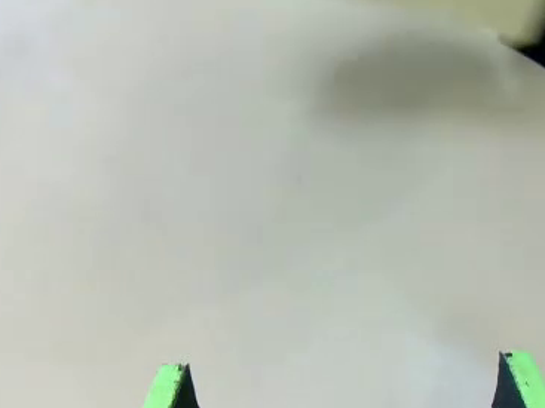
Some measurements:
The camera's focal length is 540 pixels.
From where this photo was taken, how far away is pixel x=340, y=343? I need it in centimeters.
29.4 centimeters
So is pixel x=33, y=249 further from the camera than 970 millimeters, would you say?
no
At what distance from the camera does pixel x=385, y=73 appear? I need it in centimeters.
41.1 centimeters
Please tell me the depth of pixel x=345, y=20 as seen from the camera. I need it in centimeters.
46.2 centimeters
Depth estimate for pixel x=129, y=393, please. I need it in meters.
0.305 meters
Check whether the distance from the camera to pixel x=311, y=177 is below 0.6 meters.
yes
